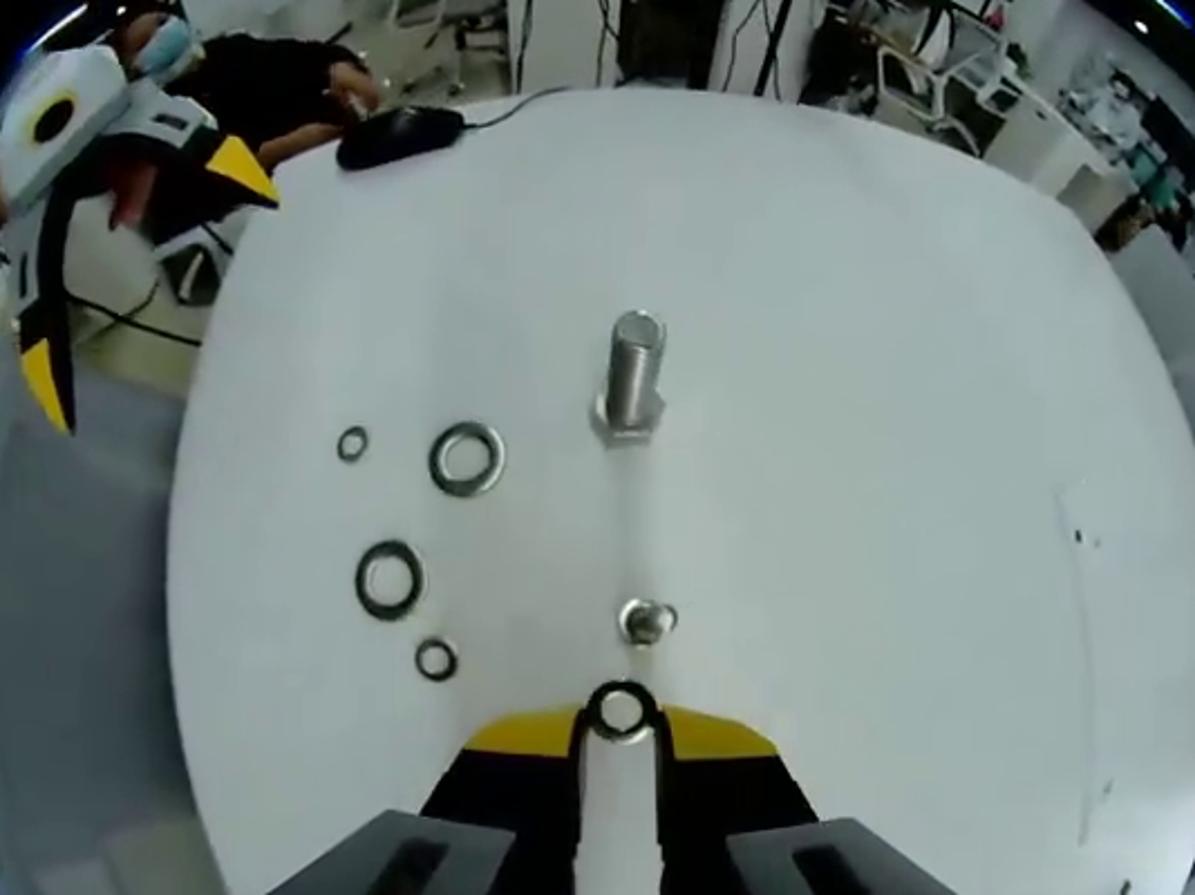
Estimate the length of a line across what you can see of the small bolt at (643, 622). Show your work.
True size ~ 2.4 cm
Endpoints: (618, 622), (676, 622)
Size in pixels = 676 - 618 = 58 px
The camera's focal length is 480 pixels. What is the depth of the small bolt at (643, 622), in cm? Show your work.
Depth = focal length * true size / size in pixels = 480 * 2.4 / 58 = 19.9 cm
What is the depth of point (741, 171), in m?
0.277
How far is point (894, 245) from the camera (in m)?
0.265
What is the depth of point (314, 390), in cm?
21.6
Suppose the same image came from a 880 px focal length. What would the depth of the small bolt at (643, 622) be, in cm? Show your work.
Depth = focal length * true size / size in pixels = 880 * 2.4 / 58 = 36.4 cm
